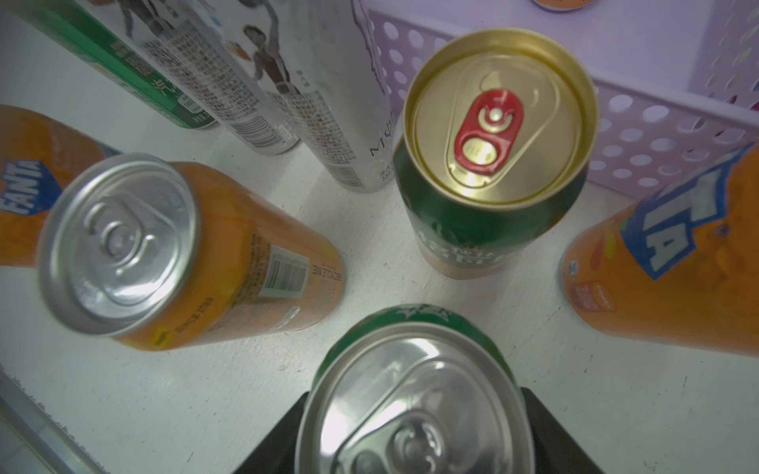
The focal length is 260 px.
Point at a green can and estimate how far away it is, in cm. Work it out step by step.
Location: (411, 369)
Edges: (311, 388), (520, 388)
Span in the image = 520 - 311 = 209 px
True span ~ 5.3 cm
Depth = focal length * true span / span in the image = 260 * 5.3 / 209 = 6.6 cm
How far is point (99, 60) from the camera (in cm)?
15.8
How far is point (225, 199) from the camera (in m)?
0.09
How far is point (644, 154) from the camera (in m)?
0.14
